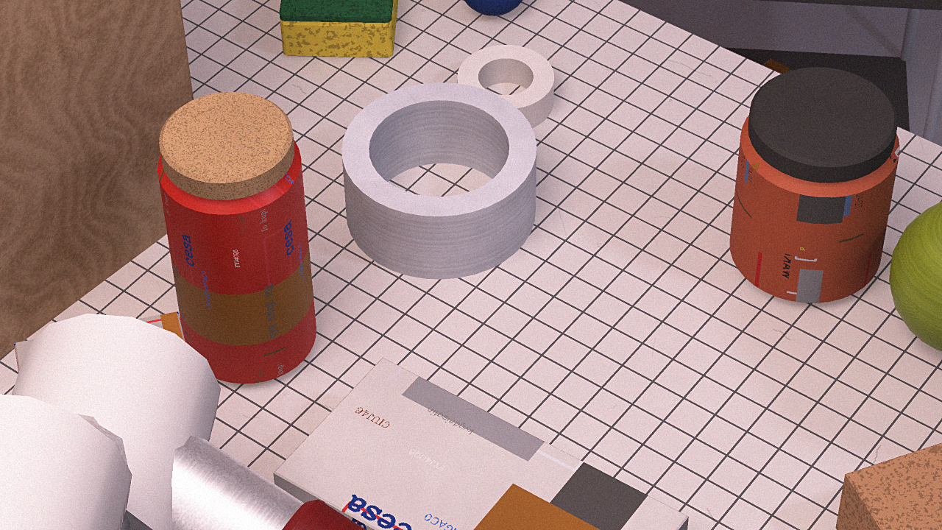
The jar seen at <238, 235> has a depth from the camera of 1.075 m.
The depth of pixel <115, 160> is 1.170 m.
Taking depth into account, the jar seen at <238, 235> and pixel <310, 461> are 0.114 m apart.
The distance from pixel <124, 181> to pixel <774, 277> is 0.347 m.
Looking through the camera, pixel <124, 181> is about 1.184 m away.
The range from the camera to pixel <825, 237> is 1.152 m.
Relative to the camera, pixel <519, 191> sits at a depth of 1.195 m.
